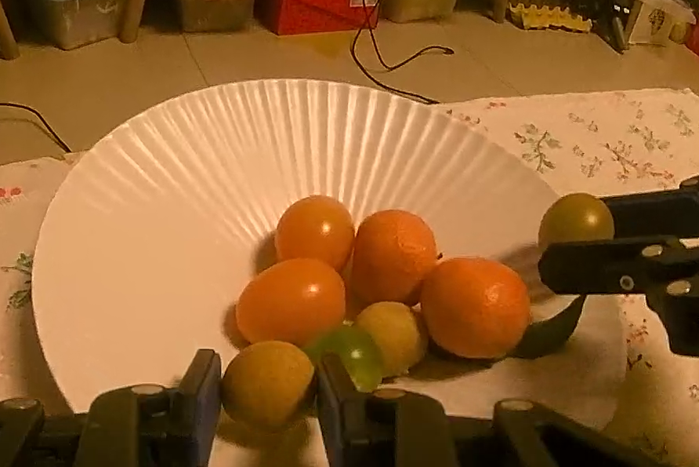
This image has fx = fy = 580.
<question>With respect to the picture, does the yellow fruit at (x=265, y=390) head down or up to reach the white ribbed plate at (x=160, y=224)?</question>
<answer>up</answer>
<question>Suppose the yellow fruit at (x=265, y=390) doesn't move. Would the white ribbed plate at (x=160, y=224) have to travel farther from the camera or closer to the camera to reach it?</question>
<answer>closer</answer>
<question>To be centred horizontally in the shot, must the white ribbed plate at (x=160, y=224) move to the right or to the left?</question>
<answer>right</answer>
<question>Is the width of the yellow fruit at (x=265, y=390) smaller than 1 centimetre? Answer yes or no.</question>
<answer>no</answer>
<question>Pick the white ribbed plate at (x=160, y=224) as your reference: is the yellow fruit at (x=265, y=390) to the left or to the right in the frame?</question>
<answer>right</answer>
